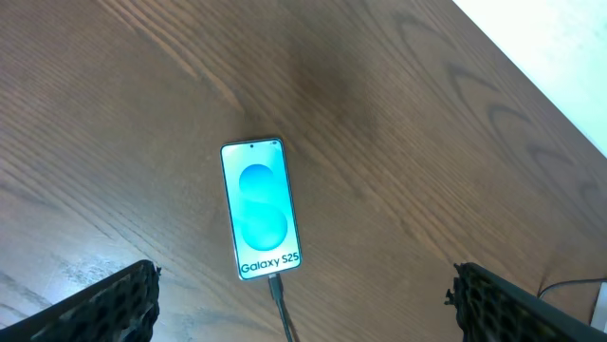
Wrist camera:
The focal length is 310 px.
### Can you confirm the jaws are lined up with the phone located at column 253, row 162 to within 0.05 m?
Nope.

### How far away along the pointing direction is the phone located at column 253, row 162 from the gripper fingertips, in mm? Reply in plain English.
Along where the gripper points, the separation between its tips and the phone located at column 253, row 162 is 236 mm.

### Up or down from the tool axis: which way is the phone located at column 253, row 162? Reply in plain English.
To aim directly at the phone located at column 253, row 162, the end effector must shift, in its own frame, down.

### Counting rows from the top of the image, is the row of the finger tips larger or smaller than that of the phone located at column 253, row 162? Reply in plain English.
The row number is larger for the finger tips.

